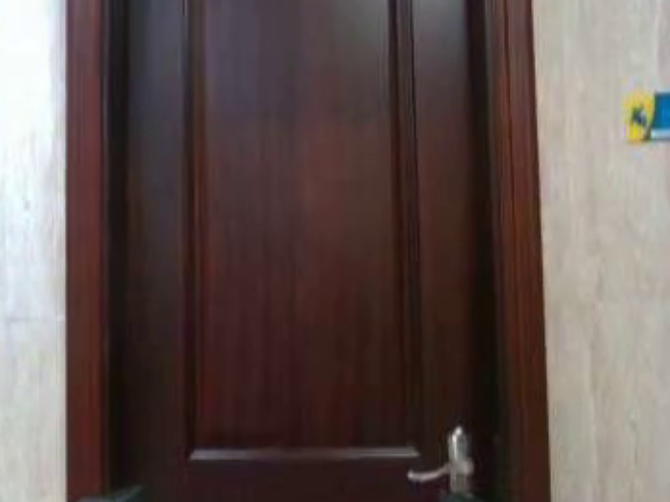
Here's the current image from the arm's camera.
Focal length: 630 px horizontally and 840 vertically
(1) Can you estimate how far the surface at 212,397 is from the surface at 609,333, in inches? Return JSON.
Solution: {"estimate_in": 26.8}
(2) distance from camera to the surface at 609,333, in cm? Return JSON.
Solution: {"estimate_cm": 108.8}
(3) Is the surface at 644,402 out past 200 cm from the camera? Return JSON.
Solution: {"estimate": false}
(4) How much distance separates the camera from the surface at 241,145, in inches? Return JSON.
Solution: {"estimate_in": 46.5}
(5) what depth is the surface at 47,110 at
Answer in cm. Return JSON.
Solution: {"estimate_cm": 108.8}
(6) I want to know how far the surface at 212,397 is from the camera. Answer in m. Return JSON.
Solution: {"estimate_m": 1.134}
